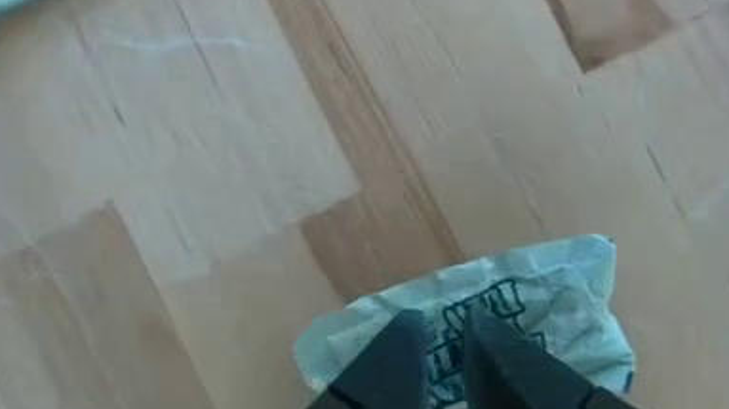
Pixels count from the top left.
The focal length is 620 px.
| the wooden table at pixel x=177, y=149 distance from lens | 12 cm. |
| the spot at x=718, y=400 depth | 10 cm. |
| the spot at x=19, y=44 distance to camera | 12 cm. |
